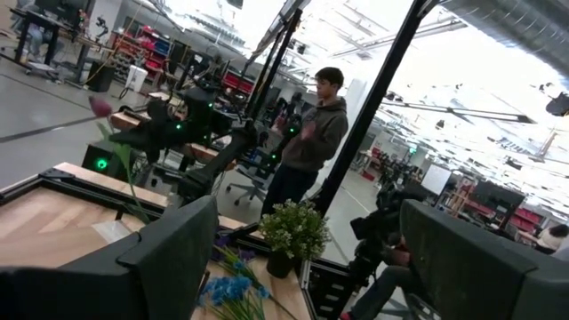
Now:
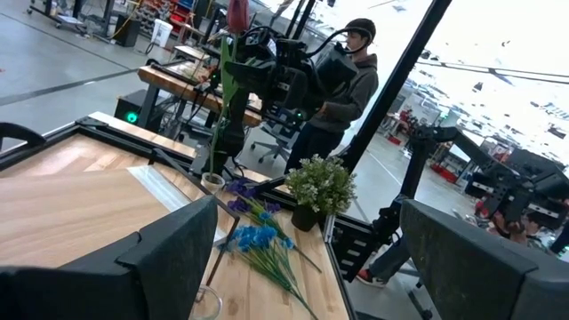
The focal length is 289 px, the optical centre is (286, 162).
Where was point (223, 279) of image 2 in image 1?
out of view
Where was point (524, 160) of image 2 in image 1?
[488, 191]
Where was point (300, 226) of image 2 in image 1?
[276, 273]
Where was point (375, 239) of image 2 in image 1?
[353, 281]
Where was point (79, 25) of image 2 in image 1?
[51, 71]
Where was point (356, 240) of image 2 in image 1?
[334, 284]
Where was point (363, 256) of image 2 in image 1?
[341, 300]
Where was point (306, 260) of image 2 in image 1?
[282, 310]
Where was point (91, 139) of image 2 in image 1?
[55, 192]
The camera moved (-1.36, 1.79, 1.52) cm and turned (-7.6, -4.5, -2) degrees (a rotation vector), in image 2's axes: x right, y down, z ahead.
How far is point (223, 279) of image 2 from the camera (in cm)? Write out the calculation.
Same point in image 1: out of view, so can't triangulate
Depth ≈ 54.1 cm
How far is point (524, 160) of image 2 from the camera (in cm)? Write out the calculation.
Same point in image 1: (488, 191)
Lens distortion: small
With the camera's turn undone = (488, 191) rotated by (7.6, 4.5, 2) degrees = (522, 161)
Parallax in x = 522 - 524 = -2 px, too small to triangulate
Depth ≈ 342.8 cm
